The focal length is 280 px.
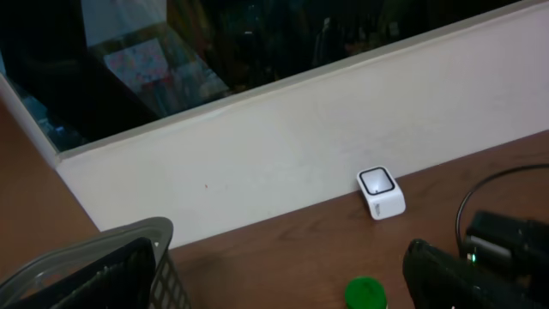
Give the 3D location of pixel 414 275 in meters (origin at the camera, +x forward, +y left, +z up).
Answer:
(0.087, -0.044, -0.038)

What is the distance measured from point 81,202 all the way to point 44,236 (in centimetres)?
15.1

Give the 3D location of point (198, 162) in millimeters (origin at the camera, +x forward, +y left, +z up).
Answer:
(755, 211, -22)

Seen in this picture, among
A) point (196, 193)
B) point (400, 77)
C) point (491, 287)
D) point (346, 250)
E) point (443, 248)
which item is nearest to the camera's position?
point (491, 287)

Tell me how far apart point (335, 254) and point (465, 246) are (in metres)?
0.345

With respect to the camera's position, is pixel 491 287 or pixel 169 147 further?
pixel 169 147

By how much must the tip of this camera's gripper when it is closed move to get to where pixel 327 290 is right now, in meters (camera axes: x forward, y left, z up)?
(0.476, -0.105, -0.246)

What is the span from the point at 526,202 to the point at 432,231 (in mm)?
215

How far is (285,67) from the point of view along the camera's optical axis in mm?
723

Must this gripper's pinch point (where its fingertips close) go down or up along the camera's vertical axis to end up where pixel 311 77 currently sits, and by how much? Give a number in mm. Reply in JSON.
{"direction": "up", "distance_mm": 229}

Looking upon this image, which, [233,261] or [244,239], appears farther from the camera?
[244,239]

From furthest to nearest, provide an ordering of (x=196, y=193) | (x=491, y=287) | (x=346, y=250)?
(x=196, y=193)
(x=346, y=250)
(x=491, y=287)

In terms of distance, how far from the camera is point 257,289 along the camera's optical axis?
62.3 cm

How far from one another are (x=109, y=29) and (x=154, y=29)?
10.4 centimetres

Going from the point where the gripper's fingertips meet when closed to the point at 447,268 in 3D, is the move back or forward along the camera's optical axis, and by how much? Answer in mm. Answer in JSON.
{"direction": "back", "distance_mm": 24}

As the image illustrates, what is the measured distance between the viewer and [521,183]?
26.30 inches

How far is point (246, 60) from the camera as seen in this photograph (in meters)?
0.708

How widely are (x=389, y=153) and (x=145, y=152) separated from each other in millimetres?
674

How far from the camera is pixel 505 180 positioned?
691 mm

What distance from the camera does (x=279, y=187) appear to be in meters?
0.804

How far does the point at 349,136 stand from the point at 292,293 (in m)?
0.424

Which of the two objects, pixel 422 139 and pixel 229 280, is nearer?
pixel 229 280

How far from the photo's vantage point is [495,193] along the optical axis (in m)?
0.665

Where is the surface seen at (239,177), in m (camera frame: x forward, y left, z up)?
(0.782, 0.103, -0.063)

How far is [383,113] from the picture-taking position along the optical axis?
752 mm

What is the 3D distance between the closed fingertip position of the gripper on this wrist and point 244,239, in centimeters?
73.2

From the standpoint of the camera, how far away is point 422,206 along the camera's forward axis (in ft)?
2.292
